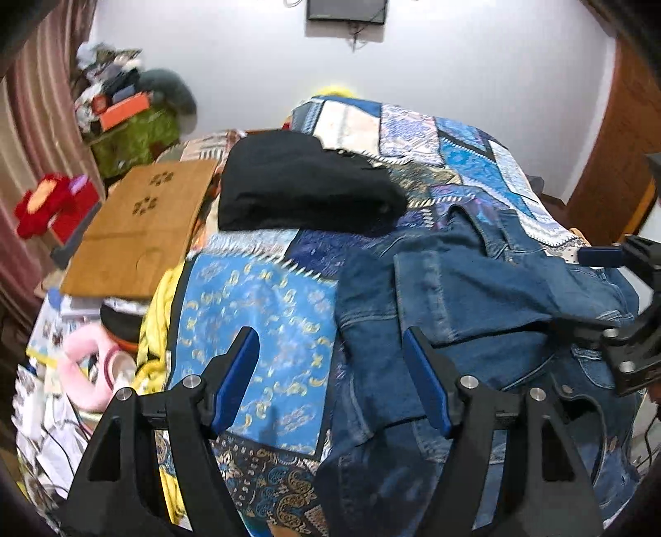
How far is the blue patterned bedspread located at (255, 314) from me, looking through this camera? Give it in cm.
Depth: 25.3 cm.
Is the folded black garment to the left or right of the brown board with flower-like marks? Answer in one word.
Right
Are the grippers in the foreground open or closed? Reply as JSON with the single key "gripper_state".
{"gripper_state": "open"}
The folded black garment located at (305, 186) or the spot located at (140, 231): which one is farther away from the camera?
The spot located at (140, 231) is further away.
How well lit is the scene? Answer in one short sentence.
The scene is well lit, with the objects clearly visible.
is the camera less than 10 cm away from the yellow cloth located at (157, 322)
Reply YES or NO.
NO
